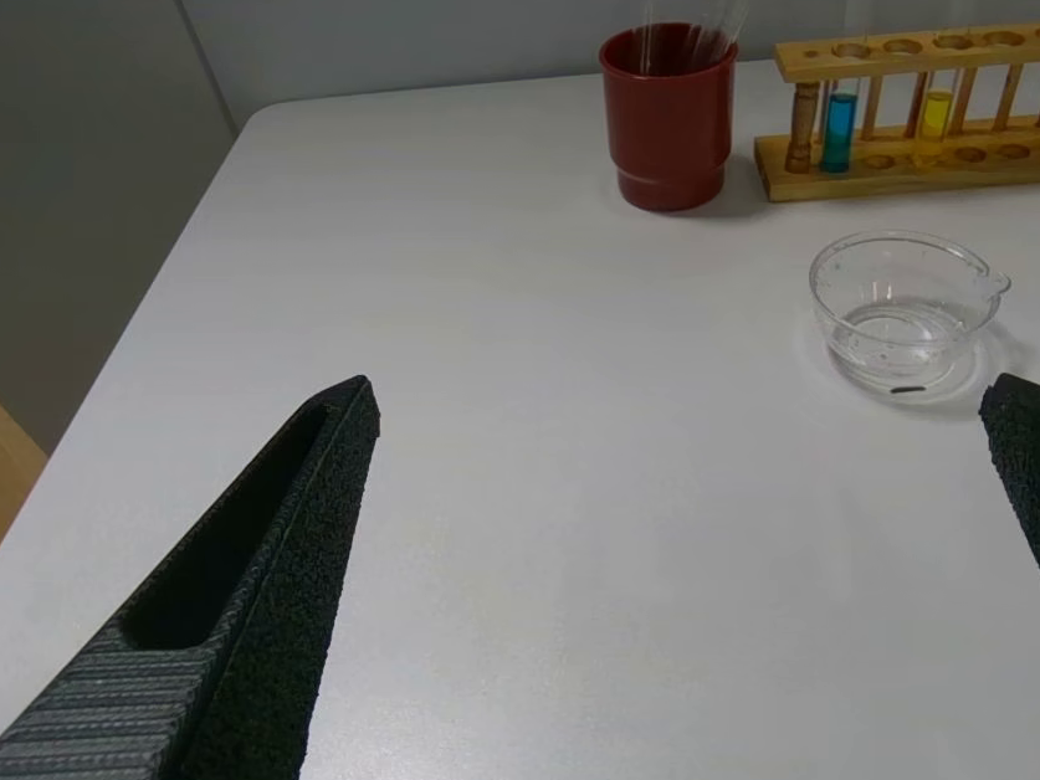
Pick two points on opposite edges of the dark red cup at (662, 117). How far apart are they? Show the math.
Actual size ≈ 7.3 cm
Opposite edges: (608, 117), (731, 117)
Apparent size = 731 - 608 = 123 px
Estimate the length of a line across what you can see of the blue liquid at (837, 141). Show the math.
Actual size ≈ 4.7 cm
Opposite edges: (834, 171), (843, 92)
Apparent size = √((843 - 834)² + (171 - 92)²) = 80 px
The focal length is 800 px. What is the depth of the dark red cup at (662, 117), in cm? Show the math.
Depth = focal length · actual size / apparent size = 800 · 7.3 / 123 = 47.5 cm
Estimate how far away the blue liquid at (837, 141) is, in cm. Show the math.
Depth = focal length · actual size / apparent size = 800 · 4.7 / 80 = 47.0 cm
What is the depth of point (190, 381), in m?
0.429
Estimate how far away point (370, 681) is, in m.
0.301
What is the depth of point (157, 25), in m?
0.633
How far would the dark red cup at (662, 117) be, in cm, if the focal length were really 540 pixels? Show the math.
Depth = focal length · actual size / apparent size = 540 · 7.3 / 123 = 32.0 cm
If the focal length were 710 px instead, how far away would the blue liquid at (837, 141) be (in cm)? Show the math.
Depth = focal length · actual size / apparent size = 710 · 4.7 / 80 = 41.7 cm
